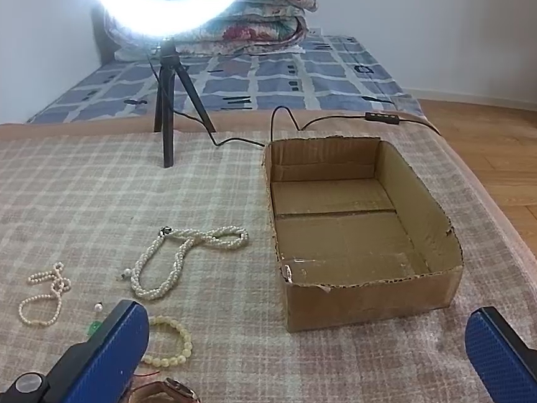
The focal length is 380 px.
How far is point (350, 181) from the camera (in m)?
0.537
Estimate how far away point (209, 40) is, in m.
1.249
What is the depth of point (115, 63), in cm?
125.5
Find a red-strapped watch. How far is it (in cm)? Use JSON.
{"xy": [184, 395], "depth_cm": 25.4}
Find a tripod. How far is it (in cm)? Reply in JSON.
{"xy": [170, 66], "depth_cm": 57.1}
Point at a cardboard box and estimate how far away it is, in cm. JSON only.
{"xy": [367, 246], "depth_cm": 42.6}
